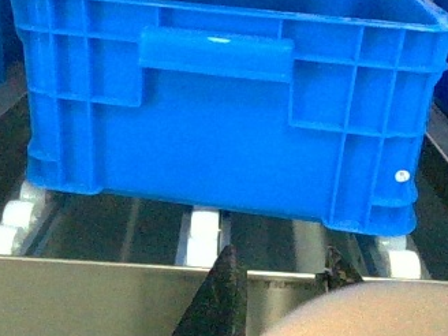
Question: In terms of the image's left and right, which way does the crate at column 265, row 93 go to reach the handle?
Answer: Left.

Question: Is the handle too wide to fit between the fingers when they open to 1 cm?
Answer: Yes.

